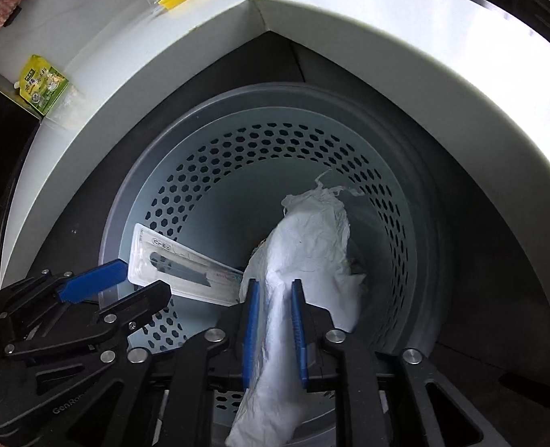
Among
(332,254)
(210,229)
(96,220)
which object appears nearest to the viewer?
(332,254)

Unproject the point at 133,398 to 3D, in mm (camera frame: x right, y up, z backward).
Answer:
(-37, -45, -44)

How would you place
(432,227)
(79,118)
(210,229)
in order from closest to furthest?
1. (432,227)
2. (79,118)
3. (210,229)

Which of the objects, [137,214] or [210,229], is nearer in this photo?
[137,214]

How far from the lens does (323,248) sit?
13.8 cm

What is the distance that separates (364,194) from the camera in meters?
0.210

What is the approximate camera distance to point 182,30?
13.8 centimetres

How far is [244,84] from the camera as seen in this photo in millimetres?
197

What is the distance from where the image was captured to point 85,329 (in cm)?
8.2

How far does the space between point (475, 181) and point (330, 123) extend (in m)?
0.114

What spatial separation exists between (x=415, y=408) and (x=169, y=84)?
23.1 cm

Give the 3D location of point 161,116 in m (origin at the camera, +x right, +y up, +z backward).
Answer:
(-0.098, 0.094, -0.185)

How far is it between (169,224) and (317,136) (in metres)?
0.177

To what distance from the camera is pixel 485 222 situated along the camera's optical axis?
0.081 metres

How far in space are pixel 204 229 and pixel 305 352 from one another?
248mm

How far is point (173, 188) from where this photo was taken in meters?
0.240

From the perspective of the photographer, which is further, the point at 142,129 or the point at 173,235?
the point at 173,235

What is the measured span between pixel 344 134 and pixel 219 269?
0.637ft

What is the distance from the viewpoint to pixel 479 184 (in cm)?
7.1

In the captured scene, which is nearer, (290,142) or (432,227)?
(432,227)

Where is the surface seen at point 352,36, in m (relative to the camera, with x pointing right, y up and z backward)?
(0.035, 0.086, -0.085)

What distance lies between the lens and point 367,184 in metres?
0.190
